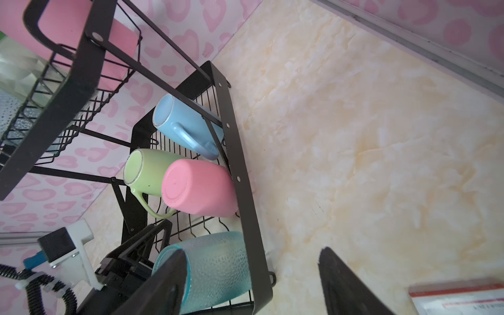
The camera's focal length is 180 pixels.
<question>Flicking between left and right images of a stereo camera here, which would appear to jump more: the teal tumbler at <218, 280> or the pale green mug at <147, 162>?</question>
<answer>The teal tumbler.</answer>
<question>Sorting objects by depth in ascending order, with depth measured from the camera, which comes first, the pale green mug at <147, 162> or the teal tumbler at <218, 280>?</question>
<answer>The teal tumbler.</answer>
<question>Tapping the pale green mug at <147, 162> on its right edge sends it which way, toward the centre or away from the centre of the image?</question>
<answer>Away from the centre.</answer>
